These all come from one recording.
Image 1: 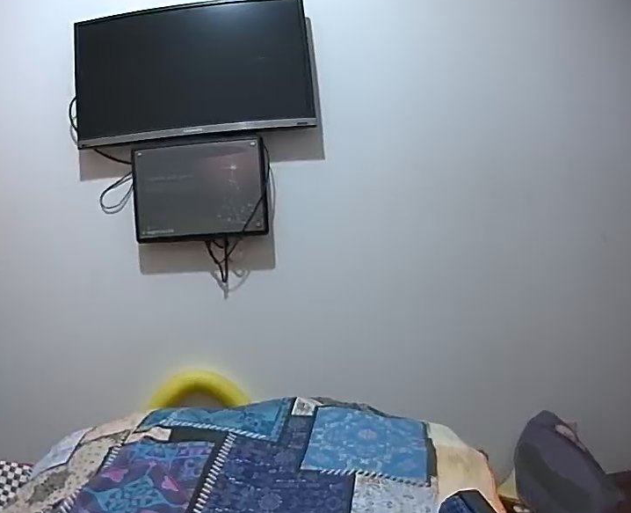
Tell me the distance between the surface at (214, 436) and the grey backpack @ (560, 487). 1.19 m
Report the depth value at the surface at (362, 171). 1.65 m
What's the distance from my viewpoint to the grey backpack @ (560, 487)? 1.44 m
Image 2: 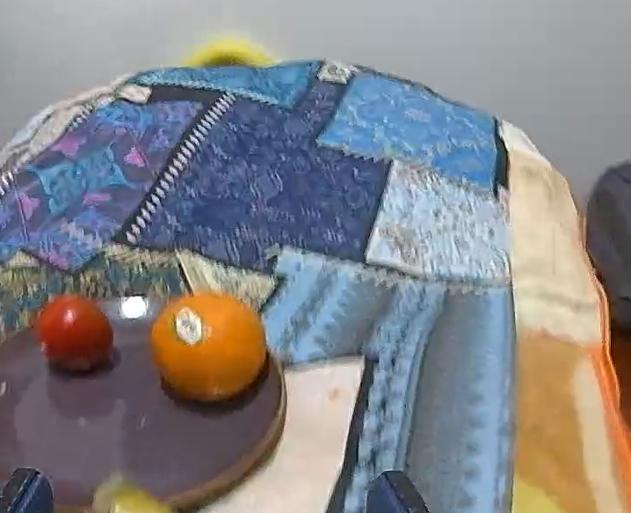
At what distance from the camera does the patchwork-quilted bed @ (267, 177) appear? 0.53 m
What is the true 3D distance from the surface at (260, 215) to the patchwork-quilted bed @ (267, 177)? 0.06 m
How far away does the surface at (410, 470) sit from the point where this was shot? 0.25 m
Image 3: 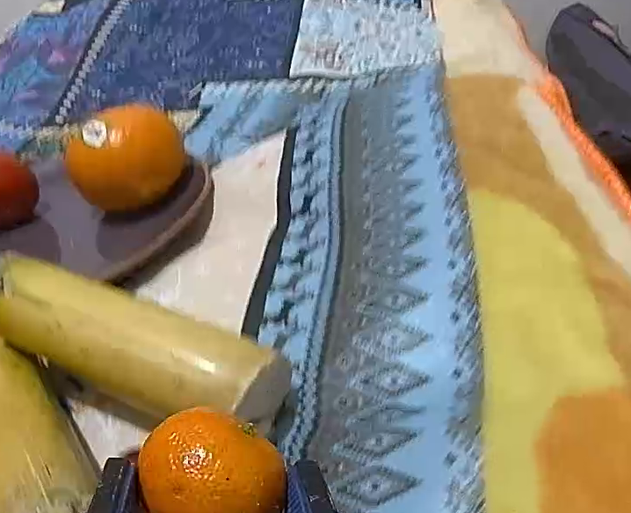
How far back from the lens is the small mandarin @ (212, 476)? 0.10 m
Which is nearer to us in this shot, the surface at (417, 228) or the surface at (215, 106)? the surface at (417, 228)
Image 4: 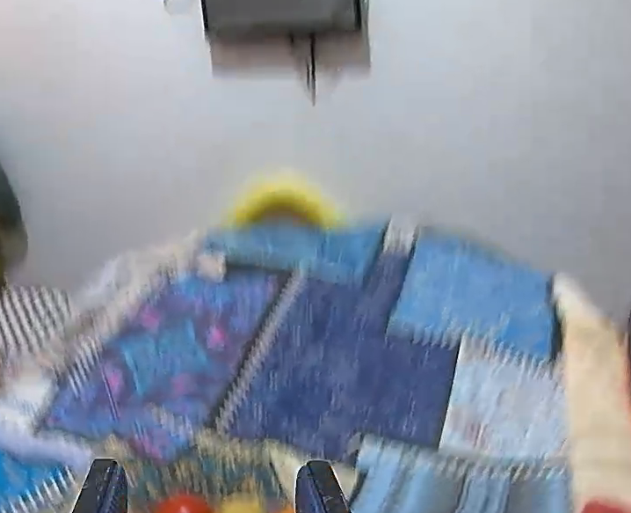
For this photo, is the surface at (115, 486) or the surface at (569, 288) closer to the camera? the surface at (115, 486)
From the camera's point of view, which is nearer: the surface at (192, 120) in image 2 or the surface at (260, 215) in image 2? the surface at (260, 215) in image 2
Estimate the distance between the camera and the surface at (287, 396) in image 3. 0.18 m
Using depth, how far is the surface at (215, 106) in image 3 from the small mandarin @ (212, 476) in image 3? 0.35 m
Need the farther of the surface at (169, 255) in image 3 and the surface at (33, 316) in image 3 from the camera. the surface at (169, 255) in image 3
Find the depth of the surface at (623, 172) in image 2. 1.39 m
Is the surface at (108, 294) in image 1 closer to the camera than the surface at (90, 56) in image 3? no
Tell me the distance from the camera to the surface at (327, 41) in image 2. 1.35 m
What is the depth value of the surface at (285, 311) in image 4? 0.61 m
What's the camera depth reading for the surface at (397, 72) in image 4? 1.34 m
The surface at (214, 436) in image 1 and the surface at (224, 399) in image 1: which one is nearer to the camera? the surface at (214, 436) in image 1
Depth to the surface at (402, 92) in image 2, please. 0.66 m
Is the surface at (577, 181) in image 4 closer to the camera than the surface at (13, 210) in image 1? yes
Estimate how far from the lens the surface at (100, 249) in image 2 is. 0.45 m
